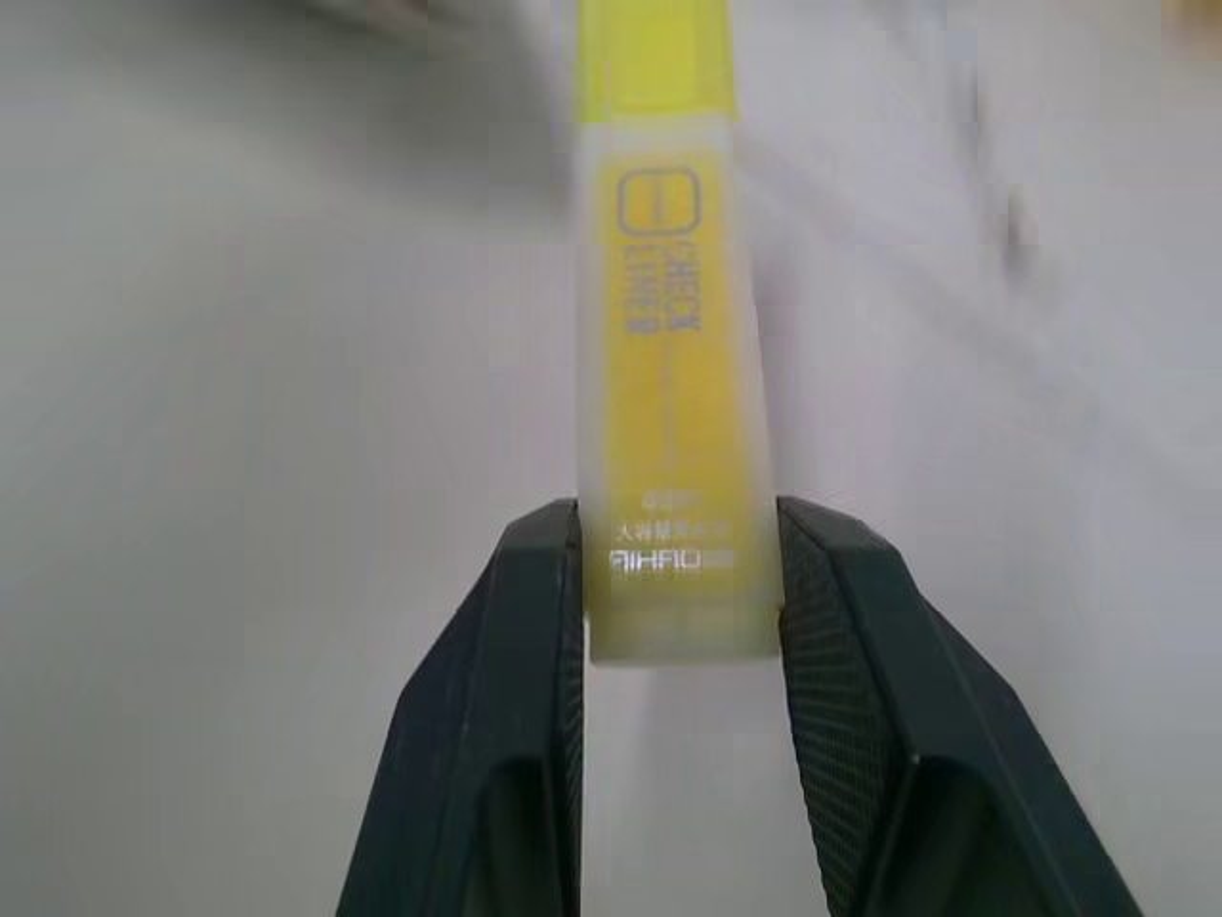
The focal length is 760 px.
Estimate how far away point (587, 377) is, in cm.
9.7
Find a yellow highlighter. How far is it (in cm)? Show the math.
Location: (680, 553)
Endpoints: (581, 333), (755, 325)
Apparent size = √((755 − 581)² + (333 − 325)²) = 174 px
Physical size ≈ 2.2 cm
Depth = focal length × physical size ÷ apparent size = 760 × 2.2 ÷ 174 = 9.6 cm
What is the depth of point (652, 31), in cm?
11.2
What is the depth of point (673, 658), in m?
0.086
